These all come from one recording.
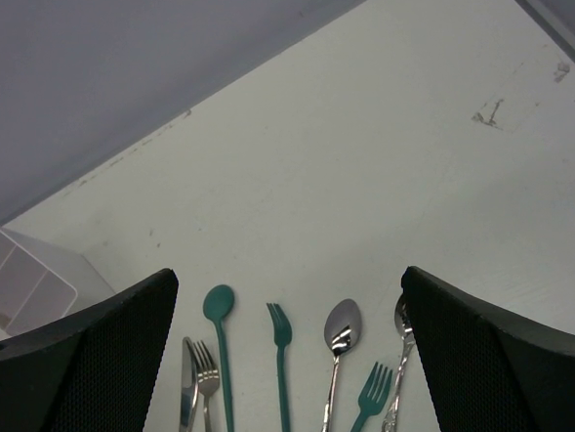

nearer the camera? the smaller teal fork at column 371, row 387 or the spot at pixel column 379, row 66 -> It looks like the smaller teal fork at column 371, row 387 is nearer.
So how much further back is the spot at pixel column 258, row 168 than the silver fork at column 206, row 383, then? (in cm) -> 8.3 centimetres farther.
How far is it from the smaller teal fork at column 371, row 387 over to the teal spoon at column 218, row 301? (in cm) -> I'd say 19.8 centimetres.
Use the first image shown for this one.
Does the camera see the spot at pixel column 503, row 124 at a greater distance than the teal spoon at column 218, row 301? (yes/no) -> No
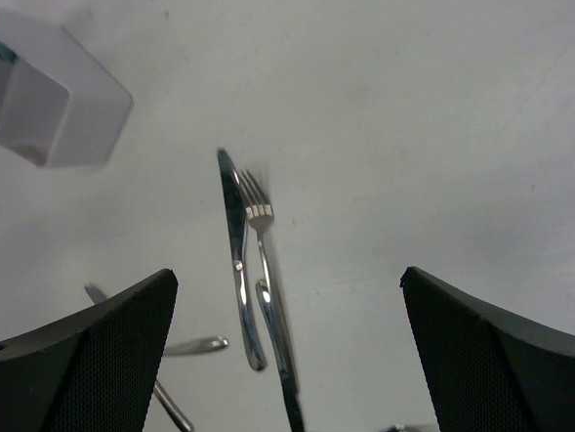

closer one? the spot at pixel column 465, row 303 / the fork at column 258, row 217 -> The spot at pixel column 465, row 303, I think.
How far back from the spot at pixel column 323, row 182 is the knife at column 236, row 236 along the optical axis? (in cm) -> It's 4.9 centimetres deeper.
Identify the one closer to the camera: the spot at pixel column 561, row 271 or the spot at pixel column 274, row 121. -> Pretty sure it's the spot at pixel column 561, row 271.
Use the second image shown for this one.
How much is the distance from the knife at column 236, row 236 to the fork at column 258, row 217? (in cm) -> Somewhere around 3.5 centimetres.
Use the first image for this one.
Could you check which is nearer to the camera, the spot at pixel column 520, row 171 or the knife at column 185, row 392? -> The spot at pixel column 520, row 171 is closer.
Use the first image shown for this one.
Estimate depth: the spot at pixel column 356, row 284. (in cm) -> I'd estimate 39.4 centimetres.
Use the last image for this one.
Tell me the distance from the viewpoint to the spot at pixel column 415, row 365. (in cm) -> It's roughly 31.7 centimetres from the lens.
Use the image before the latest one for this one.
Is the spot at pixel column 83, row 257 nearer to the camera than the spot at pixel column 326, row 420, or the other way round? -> Looks like the spot at pixel column 326, row 420.
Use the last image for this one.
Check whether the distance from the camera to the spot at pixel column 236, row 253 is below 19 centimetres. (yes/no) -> No
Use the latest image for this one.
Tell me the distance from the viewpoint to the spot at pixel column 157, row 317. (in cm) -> The depth is 12.6 centimetres.
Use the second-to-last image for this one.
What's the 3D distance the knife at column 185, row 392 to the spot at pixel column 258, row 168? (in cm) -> 28.3 centimetres
